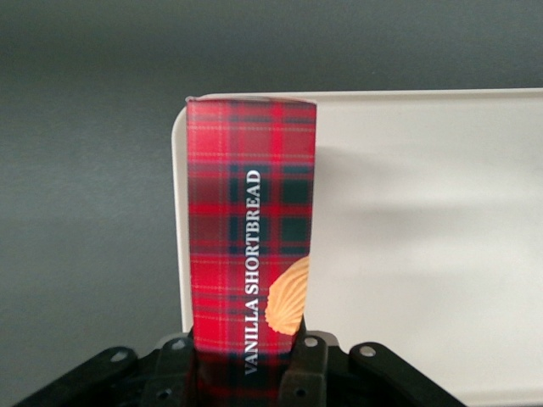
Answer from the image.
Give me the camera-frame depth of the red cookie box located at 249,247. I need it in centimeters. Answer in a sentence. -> In camera coordinates, the red cookie box located at 249,247 has a depth of 10.7 centimeters.
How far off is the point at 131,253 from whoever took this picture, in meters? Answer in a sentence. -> From the lens, the point at 131,253 is about 0.268 meters away.
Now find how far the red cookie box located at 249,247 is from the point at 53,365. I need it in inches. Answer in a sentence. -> Measured in 3D, the distance from the point at 53,365 to the red cookie box located at 249,247 is 10.7 inches.
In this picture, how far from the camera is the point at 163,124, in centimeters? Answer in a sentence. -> The distance from the camera to the point at 163,124 is 26.0 centimeters.
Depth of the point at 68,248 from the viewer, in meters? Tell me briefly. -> The depth of the point at 68,248 is 0.266 meters.
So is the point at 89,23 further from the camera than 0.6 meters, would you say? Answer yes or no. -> no
